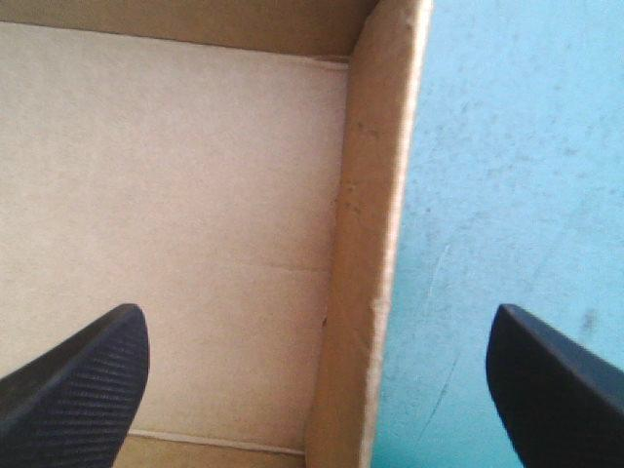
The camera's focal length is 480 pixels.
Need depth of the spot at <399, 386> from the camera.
roughly 22.2 centimetres
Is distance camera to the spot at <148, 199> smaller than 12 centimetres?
no
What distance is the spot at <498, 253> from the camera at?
roughly 22.0 centimetres
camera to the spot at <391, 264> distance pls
roughly 11.3 centimetres
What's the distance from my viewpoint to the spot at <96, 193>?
roughly 21.7 centimetres
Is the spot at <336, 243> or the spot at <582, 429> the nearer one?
the spot at <582, 429>
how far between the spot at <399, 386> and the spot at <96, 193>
roughly 16.3 centimetres
